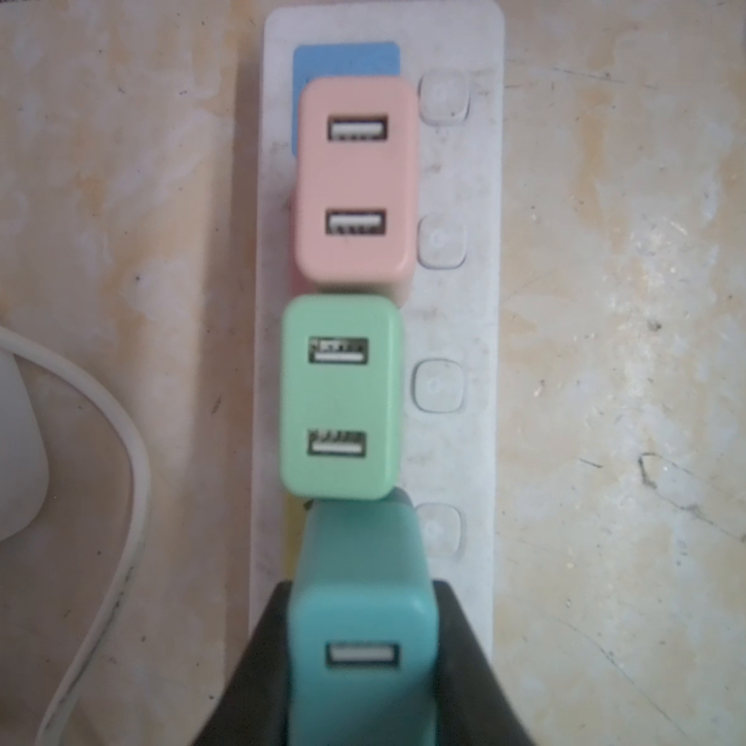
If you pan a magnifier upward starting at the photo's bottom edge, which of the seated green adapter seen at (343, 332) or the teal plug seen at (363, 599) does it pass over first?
The teal plug.
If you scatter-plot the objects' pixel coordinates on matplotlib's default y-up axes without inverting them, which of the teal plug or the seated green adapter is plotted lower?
The seated green adapter.
